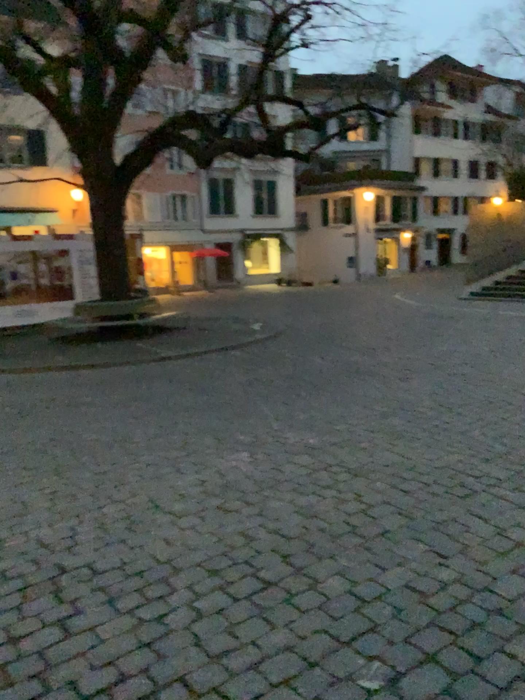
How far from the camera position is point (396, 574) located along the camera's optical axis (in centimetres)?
252

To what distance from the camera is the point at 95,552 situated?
9.45ft

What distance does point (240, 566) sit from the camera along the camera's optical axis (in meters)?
2.65

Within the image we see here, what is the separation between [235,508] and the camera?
3.30 metres

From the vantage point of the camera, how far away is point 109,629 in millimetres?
2258

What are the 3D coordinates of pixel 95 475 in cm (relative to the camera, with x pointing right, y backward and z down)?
(-113, -399, 91)

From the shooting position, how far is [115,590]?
99.3 inches

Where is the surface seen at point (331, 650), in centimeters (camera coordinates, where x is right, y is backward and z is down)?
(25, -206, 109)

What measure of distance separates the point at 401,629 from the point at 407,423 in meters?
2.77

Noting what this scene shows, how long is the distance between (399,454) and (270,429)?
1223 mm

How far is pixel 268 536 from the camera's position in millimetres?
2938

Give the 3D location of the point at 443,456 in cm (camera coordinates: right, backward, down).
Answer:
(123, -397, 78)

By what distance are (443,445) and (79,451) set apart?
2763 millimetres

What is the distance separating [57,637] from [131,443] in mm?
2536

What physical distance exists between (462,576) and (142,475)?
87.2 inches

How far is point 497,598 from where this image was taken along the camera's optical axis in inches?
91.2

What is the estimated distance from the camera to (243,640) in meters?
2.14
